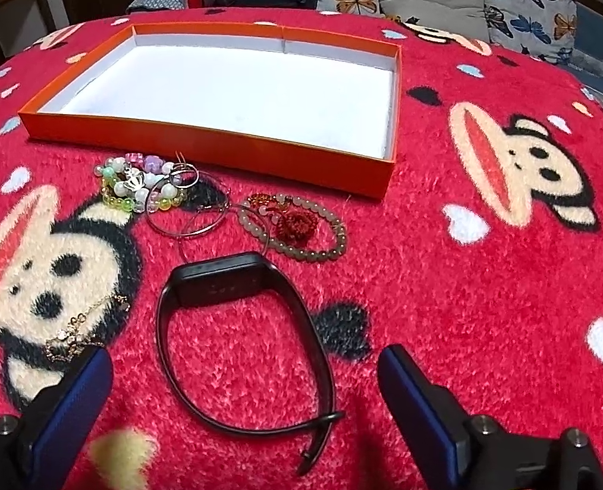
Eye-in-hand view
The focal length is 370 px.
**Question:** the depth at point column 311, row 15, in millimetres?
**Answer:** 428

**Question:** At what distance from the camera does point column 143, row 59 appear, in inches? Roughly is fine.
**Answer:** 13

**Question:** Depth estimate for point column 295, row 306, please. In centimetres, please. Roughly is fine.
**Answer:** 17

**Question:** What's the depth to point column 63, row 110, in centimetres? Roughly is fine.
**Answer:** 27

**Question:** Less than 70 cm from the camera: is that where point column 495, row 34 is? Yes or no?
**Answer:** No.

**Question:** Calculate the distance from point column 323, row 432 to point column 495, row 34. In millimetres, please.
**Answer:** 1865

